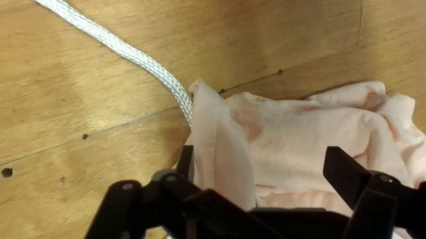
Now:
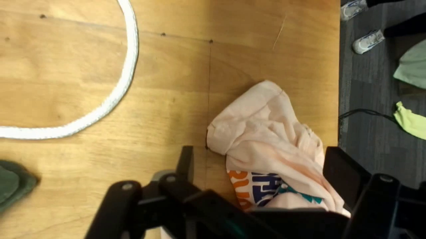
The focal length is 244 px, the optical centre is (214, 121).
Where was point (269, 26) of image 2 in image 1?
[346, 14]
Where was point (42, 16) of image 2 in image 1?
[85, 135]
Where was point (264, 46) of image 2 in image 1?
[346, 45]
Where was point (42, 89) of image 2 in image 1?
hidden
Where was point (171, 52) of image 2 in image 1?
[239, 108]
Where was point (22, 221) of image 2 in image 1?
out of view
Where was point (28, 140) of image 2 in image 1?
out of view
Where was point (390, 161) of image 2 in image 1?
out of view
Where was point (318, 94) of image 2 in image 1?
out of view
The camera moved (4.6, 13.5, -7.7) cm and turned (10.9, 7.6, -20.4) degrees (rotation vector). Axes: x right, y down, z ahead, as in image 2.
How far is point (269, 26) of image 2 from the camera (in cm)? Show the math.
Match in image 1: (346, 14)
Lens distortion: small
With the camera's turn undone = (346, 14) rotated by (-10.9, -7.6, 20.4) degrees = (320, 110)
Parallax in y = 110 - 26 = 84 px
Pixels from centre = 110 - 121 = -11 px
Depth = (focal length * move down - pixels from centre * move ahead) / parallax = (244 * 13.5 - (-11) * (-7.7)) / 84 = (3294 - 84.7) / 84 = 3209.3 / 84 = 38.2 cm
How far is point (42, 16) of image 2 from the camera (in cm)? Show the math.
Match in image 1: (85, 135)
Lens distortion: small
With the camera's turn undone = (85, 135) rotated by (-10.9, -7.6, 20.4) degrees = (34, 128)
Parallax in y = 128 - 16 = 112 px
Pixels from centre = 128 - 121 = 7 px
Depth = (focal length * move down - pixels from centre * move ahead) / parallax = (244 * 13.5 - 7 * (-7.7)) / 112 = (3294 - (-53.9)) / 112 = 3347.9 / 112 = 29.9 cm
